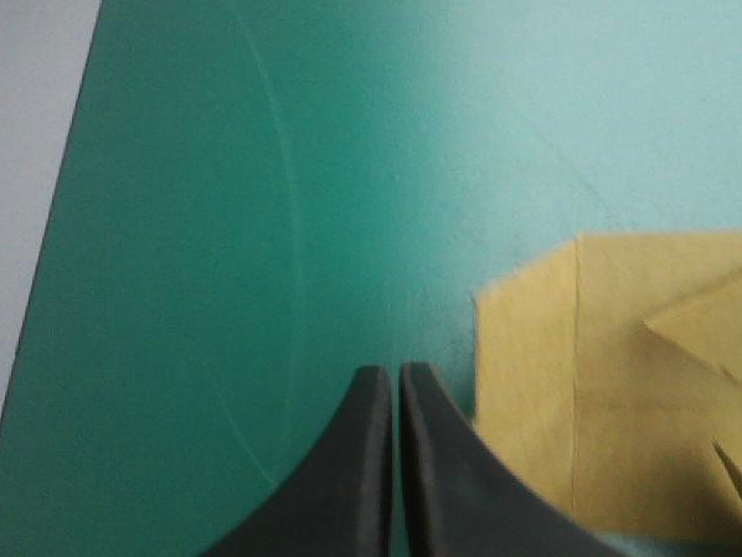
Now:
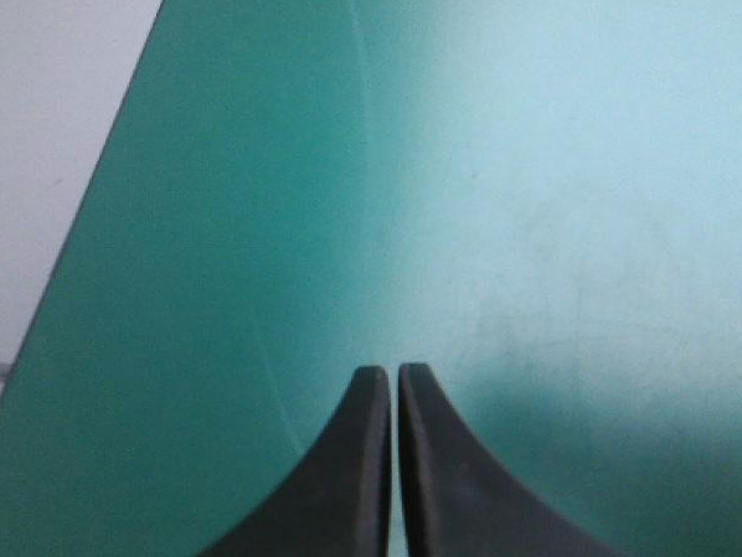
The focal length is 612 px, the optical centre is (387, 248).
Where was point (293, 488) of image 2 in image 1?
on the gripper
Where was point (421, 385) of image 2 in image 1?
on the gripper
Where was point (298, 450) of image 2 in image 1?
[249, 464]
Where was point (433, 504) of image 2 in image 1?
on the gripper
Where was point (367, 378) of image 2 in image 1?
on the gripper
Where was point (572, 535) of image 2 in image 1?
on the gripper
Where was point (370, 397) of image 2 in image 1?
on the gripper
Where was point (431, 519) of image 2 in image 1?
on the gripper
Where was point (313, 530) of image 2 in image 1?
on the gripper
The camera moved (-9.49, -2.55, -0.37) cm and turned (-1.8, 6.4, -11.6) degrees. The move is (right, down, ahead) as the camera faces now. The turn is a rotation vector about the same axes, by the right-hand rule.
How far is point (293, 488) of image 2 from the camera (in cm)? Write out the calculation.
In image 1: it moves with the camera, so can't triangulate
Estimated depth ≈ 7.7 cm
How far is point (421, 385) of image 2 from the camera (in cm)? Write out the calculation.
In image 1: it moves with the camera, so can't triangulate
Estimated depth ≈ 10.5 cm
